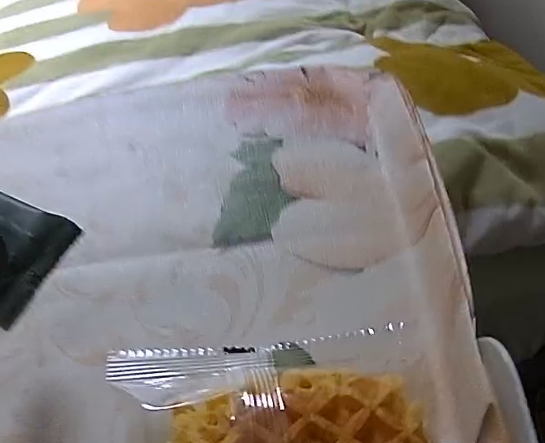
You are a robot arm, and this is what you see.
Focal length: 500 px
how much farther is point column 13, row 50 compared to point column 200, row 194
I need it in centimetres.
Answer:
50 centimetres
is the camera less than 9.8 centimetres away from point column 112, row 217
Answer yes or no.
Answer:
no
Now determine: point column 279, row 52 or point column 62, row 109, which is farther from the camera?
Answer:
point column 279, row 52
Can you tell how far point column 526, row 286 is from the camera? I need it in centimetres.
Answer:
46 centimetres
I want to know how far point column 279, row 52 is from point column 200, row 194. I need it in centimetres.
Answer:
47 centimetres
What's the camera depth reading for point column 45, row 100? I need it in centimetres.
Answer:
62 centimetres
